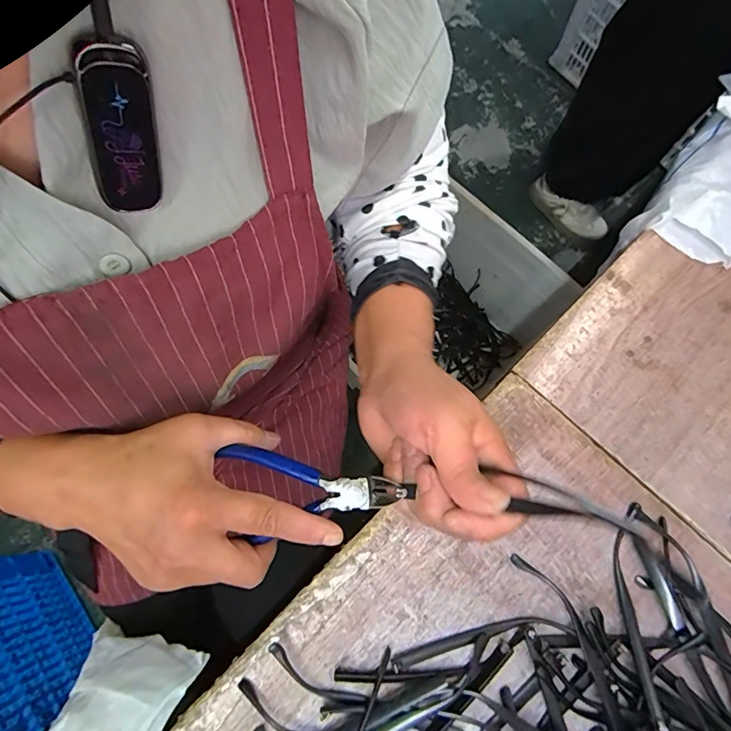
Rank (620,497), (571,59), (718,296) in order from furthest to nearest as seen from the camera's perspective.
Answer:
(571,59), (718,296), (620,497)

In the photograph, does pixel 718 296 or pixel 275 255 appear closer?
pixel 275 255

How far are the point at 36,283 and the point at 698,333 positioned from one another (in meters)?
0.472

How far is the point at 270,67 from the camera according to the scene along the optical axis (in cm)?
19.4

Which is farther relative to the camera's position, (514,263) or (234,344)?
(514,263)

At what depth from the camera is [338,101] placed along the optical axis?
21.0 centimetres

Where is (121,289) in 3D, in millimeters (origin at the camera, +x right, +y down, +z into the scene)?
(-113, -35, 211)

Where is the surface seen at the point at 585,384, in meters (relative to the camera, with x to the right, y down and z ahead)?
(0.182, 0.016, 0.380)

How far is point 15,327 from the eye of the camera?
200mm

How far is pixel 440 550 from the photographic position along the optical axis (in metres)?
0.337

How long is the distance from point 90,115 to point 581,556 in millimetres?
389

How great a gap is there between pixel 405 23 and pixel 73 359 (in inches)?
9.02

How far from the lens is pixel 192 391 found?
283mm

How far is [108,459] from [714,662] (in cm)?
40.8

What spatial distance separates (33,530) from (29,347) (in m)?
1.069

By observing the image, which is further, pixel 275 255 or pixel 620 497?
pixel 620 497

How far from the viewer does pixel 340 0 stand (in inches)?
6.84

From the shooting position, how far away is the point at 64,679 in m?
0.829

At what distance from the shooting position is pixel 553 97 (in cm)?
144.4

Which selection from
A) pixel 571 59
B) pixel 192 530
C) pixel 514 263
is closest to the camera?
pixel 192 530

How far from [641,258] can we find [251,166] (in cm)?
36.9

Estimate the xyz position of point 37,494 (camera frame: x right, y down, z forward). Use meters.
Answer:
(-0.175, 0.069, 0.244)

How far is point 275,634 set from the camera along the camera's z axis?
32.0 centimetres
